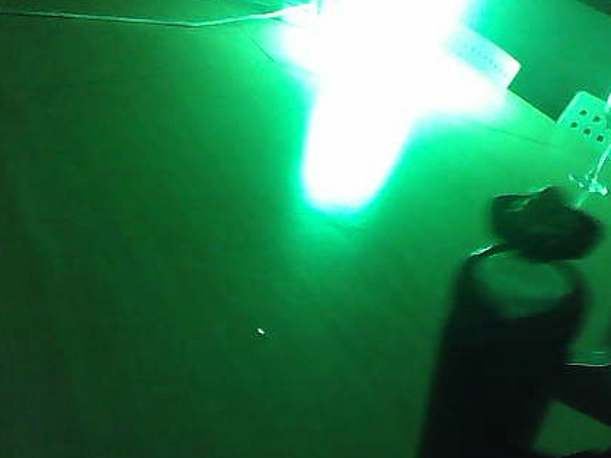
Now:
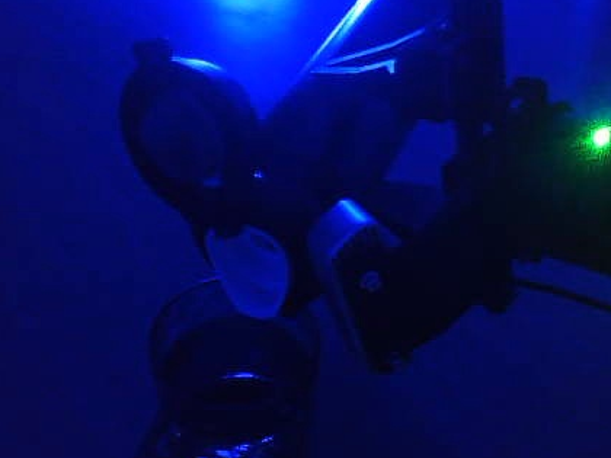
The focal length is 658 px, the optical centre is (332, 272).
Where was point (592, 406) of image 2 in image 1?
out of view
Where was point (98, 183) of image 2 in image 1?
[189, 349]
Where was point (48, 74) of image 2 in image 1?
[169, 237]
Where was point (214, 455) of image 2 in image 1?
out of view
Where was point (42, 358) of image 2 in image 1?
out of view
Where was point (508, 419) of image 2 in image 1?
out of view
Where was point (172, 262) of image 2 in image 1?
[238, 444]
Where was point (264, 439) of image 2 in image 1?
out of view
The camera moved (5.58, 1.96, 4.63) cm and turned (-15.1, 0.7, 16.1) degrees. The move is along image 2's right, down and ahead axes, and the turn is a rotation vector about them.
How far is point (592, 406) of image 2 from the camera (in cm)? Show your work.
Same point in image 1: out of view, so can't triangulate
Depth by eye ~ 39.8 cm
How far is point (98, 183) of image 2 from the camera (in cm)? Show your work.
Same point in image 1: (189, 349)
Lens distortion: small
Corrected for the turn = (189, 349) rotated by (15.1, -0.7, -16.1) degrees = (184, 215)
Parallax in x = 184 - 98 = 86 px
Pixels from centre = 184 - 332 = -148 px
Depth = (focal length * move right - pixels from centre * move ahead) / parallax = (658 * 5.58 - (-148) * 4.63) / 86 = (3671.64 - (-685.24)) / 86 = 4356.88 / 86 = 50.7 cm
